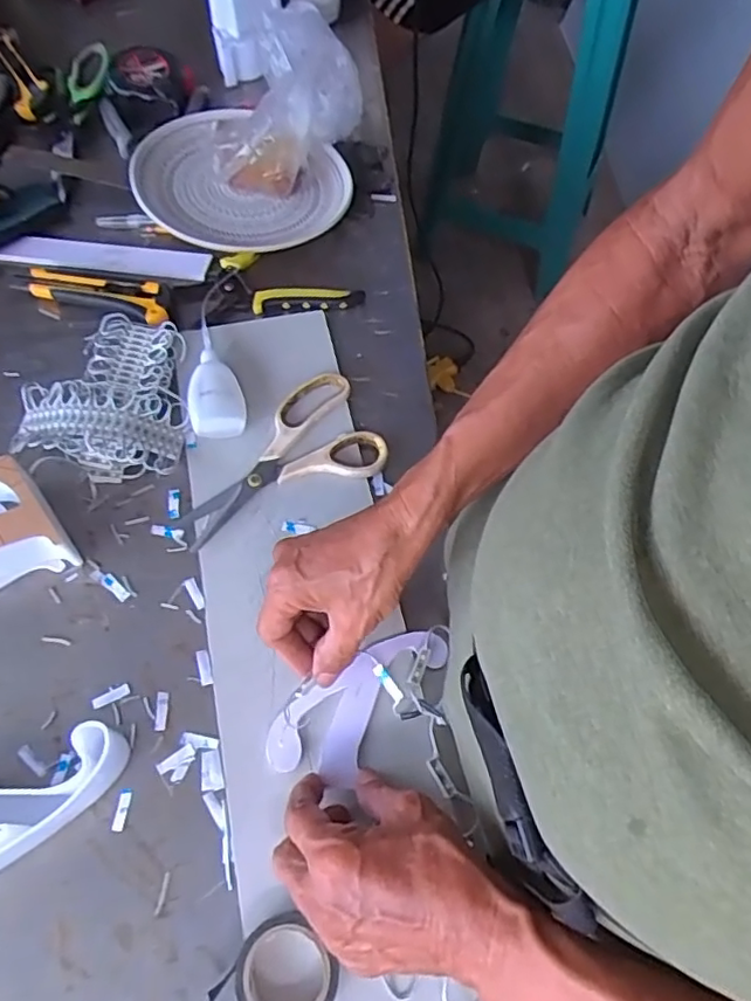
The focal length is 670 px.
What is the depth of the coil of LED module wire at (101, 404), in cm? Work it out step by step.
Edge pixels: (12, 439), (184, 439)
True span across the line of sight ≈ 14.3 cm
Span in pixels = 184 - 12 = 172 px
Distance from the camera = focal length × true span / span in pixels = 670 × 14.3 / 172 = 55.7 cm
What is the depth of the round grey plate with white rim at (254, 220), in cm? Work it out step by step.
Edge pixels: (140, 141), (334, 225)
True span across the line of sight ≈ 20.8 cm
Span in pixels = √((334 - 140)² + (225 - 141)²) = 211 px
Distance from the camera = focal length × true span / span in pixels = 670 × 20.8 / 211 = 66.0 cm
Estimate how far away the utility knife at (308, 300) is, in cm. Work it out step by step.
Edge pixels: (251, 303), (364, 294)
True span across the line of sight ≈ 10.6 cm
Span in pixels = √((364 - 251)² + (303 - 294)²) = 113 px
Distance from the camera = focal length × true span / span in pixels = 670 × 10.6 / 113 = 62.8 cm
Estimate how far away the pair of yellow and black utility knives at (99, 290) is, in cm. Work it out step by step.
Edge pixels: (26, 287), (165, 305)
True span across the line of sight ≈ 12.7 cm
Span in pixels = √((165 - 26)² + (305 - 287)²) = 140 px
Distance from the camera = focal length × true span / span in pixels = 670 × 12.7 / 140 = 60.8 cm
